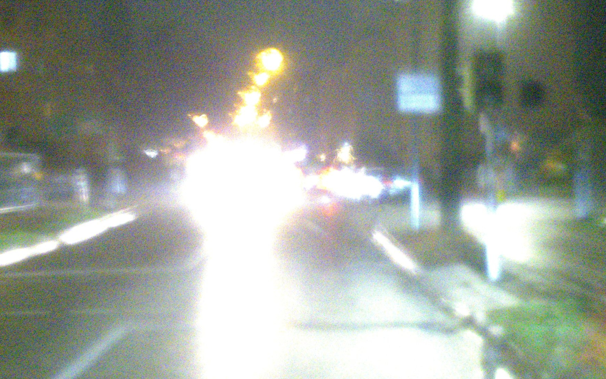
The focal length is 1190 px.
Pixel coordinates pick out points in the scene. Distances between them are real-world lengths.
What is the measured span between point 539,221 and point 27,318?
14438mm

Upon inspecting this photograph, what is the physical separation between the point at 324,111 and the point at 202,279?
9548 millimetres

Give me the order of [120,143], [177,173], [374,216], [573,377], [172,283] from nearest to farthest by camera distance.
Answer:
[573,377], [172,283], [374,216], [120,143], [177,173]

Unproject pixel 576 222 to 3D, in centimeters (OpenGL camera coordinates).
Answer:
(597, -70, -2591)

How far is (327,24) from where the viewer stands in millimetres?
25064

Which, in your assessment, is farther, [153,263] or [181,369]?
[153,263]

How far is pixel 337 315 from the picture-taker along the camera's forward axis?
12.7 metres

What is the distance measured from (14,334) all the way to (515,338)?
4502 mm

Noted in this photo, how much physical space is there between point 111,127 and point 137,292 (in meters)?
23.5

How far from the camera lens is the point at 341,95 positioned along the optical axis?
83.1 feet

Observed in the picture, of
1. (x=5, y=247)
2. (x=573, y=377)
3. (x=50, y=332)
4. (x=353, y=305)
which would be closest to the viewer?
(x=573, y=377)

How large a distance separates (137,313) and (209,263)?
585 centimetres

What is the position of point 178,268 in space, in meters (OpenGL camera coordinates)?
(-1.82, -1.15, -17.44)

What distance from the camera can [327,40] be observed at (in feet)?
82.2

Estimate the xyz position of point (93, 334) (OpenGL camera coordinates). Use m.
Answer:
(-1.94, -1.33, -11.01)

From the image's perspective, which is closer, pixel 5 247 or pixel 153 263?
pixel 153 263

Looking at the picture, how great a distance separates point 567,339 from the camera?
30.9ft

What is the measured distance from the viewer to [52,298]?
559 inches

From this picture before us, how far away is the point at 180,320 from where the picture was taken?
11.9 m

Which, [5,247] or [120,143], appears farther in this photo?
[120,143]

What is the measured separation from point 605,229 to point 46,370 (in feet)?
55.4

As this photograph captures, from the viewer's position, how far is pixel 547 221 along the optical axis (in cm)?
2478

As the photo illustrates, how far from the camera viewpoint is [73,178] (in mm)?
37033
